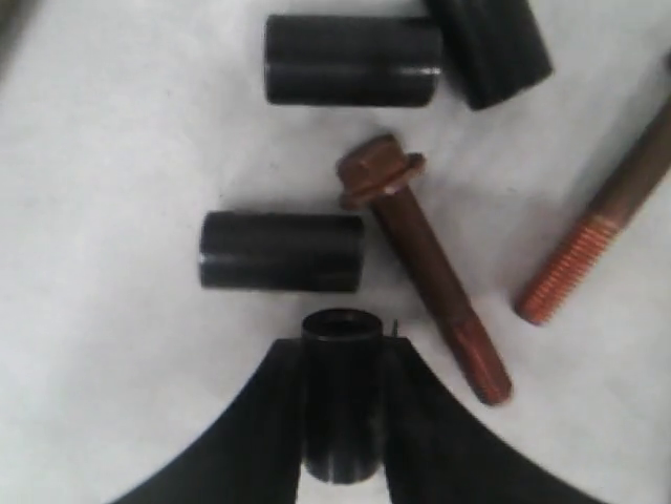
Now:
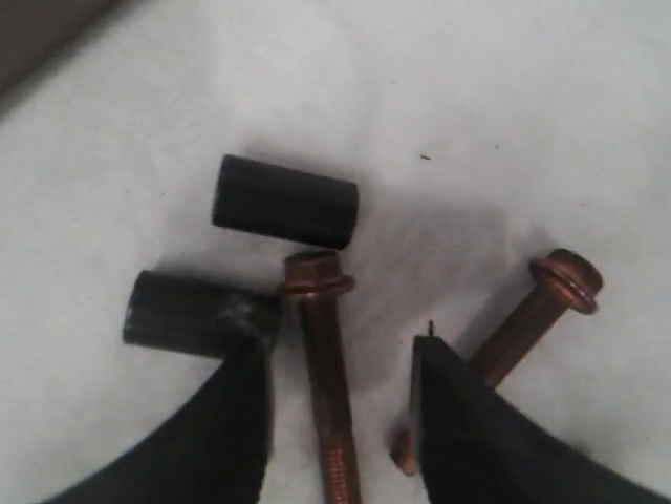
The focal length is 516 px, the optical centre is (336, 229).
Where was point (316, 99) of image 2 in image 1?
out of view
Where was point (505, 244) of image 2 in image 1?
[632, 41]
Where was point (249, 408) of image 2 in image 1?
on the gripper
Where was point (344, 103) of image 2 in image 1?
out of view
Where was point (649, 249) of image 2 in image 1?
out of view
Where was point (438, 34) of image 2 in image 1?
out of view
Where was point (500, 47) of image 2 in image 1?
out of view
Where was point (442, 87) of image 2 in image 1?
out of view
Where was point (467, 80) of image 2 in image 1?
out of view
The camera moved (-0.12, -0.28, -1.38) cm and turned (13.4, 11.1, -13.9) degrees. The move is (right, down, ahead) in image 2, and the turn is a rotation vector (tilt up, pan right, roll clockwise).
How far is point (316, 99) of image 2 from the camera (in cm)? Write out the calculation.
In image 1: out of view, so can't triangulate
Estimated depth ≈ 13.0 cm
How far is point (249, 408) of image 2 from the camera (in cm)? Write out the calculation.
In image 1: it moves with the camera, so can't triangulate
Estimated depth ≈ 9.3 cm
